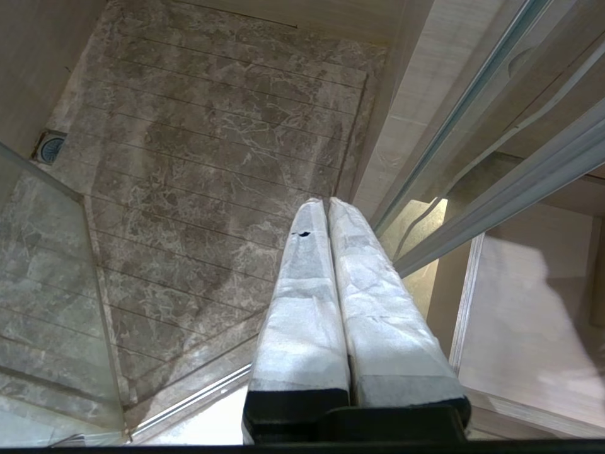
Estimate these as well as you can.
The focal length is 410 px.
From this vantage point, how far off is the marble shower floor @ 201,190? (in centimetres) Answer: 97.4 cm
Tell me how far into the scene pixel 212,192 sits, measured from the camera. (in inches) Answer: 38.4 in
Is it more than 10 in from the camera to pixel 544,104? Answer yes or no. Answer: Yes
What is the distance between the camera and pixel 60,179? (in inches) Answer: 38.1 in
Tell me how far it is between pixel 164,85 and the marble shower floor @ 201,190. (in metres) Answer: 0.306 m
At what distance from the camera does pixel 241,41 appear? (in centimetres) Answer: 109.6 cm
